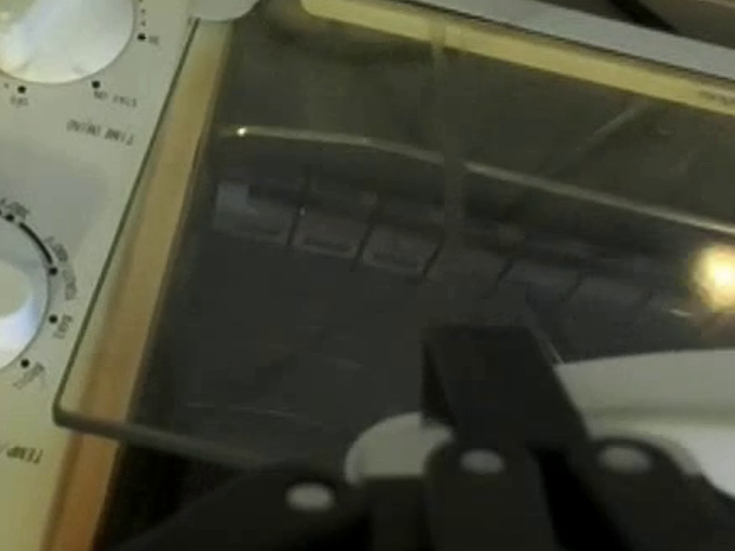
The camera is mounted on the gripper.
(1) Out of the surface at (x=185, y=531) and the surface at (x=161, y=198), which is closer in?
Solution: surface at (x=185, y=531)
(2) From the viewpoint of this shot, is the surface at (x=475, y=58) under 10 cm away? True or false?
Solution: false
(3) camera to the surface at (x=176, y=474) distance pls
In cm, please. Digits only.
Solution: 25.7
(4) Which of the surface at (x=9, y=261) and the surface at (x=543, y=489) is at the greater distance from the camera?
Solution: surface at (x=9, y=261)
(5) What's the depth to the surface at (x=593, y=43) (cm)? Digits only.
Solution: 31.0
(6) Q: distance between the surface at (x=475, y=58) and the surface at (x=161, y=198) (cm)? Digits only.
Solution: 9.1
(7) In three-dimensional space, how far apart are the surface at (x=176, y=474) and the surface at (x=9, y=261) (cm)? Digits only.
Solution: 5.6
